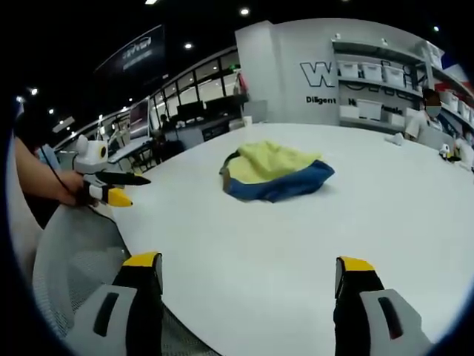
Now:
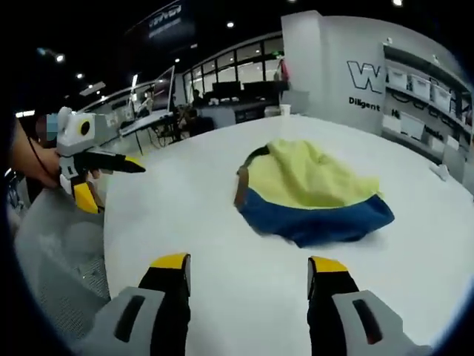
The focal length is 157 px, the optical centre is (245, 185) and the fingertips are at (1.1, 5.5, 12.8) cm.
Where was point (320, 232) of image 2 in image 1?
[283, 190]
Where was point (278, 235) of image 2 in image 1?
[256, 199]
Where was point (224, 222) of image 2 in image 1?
[216, 202]
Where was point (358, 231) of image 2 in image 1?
[308, 184]
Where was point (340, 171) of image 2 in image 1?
[290, 153]
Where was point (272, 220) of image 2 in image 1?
[251, 192]
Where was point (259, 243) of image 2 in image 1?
[244, 208]
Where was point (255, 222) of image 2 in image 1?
[239, 196]
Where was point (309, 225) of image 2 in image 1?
[275, 186]
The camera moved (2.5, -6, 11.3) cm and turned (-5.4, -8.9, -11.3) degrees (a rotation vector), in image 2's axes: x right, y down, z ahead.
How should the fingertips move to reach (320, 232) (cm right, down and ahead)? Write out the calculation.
Match in image 1: (283, 190)
Lens distortion: too large to triangulate
Depth ≈ 17.9 cm
Right of the camera ≈ 9.5 cm
Down from the camera ≈ 6.0 cm
Offset = (right, down, depth) − fingertips = (9.5, 6.0, 17.9) − (1.1, 5.5, 12.8) = (8.4, 0.5, 5.1) cm
Between the fingers? no
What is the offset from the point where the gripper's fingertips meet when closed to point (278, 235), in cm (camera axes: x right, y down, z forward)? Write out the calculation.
Match in image 1: (256, 199)
Lens distortion: small
Corrected for the turn = (256, 199) rotated by (5.4, 8.9, 11.3) degrees = (279, 189)
Disparity in y = 189 − 235 = -46 px
Pixels from centre = 189 − 185 = 4 px
Depth = (focal length × move down − pixels from centre × move ahead) ÷ disparity = (157 × (-6) − 4 × 11.3) ÷ (-46) = (-942 − 45.2) ÷ (-46) = -987.2 ÷ (-46) = 21.5 cm
Right of the camera ≈ 4.6 cm
Down from the camera ≈ 7.2 cm
Offset = (right, down, depth) − fingertips = (4.6, 7.2, 21.5) − (1.1, 5.5, 12.8) = (3.5, 1.7, 8.7) cm
Between the fingers? no
